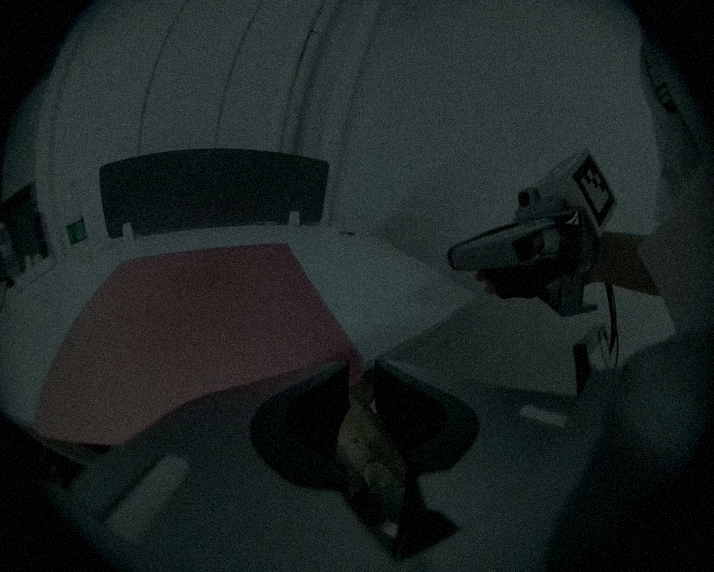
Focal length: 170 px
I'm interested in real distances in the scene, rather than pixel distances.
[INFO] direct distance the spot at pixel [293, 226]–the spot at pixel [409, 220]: 43.2 cm.
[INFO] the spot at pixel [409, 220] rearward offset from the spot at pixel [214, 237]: 19.6 cm.
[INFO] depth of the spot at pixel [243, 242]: 39.0 cm.
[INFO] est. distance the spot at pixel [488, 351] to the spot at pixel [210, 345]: 64.7 cm.
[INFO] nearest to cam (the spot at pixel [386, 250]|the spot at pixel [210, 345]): The spot at pixel [210, 345].
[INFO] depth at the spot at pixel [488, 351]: 42.7 cm.
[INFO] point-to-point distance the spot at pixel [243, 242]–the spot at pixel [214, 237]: 10.8 cm.
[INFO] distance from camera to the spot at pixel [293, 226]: 59.3 cm.
